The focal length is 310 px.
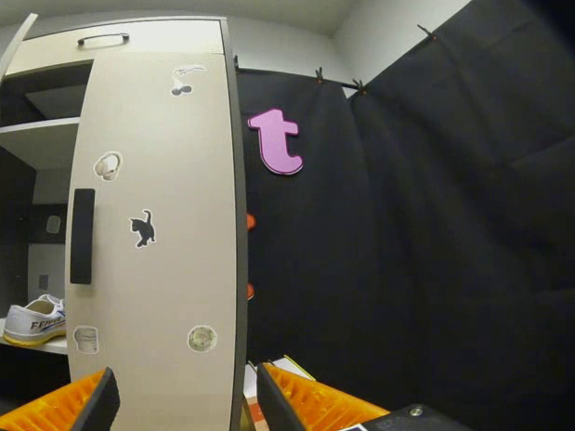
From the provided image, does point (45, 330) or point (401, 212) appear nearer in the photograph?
point (45, 330)

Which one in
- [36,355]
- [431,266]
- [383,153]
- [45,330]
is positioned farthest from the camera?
[383,153]

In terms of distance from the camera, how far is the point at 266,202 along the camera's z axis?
37.75 inches

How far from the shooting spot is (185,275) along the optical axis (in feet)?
1.287

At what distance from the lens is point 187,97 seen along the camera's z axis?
45.2 cm

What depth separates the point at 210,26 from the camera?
52.8cm

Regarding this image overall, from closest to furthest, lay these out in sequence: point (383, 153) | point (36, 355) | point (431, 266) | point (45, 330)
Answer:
point (45, 330) → point (36, 355) → point (431, 266) → point (383, 153)

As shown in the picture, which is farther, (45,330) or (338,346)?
(338,346)

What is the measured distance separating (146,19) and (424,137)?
88.5cm

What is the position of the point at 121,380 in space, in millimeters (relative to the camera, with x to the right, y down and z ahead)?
(-225, 285, 328)

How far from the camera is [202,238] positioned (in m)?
0.412

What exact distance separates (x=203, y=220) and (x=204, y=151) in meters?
0.124

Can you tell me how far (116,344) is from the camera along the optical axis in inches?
13.27

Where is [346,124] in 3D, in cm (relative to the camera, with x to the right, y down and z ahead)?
(25.7, -39.5, 112.0)

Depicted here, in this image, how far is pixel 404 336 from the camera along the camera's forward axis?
853 millimetres

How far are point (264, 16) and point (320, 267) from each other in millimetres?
1982

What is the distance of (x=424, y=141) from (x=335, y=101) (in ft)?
1.394

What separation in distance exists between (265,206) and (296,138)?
31.6cm

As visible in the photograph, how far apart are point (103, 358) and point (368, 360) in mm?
906

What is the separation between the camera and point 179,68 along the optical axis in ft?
1.521

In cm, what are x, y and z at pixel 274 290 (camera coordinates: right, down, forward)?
(-3.2, 26.1, 90.3)

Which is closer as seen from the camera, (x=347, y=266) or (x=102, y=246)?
(x=102, y=246)

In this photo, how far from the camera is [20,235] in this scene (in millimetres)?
509
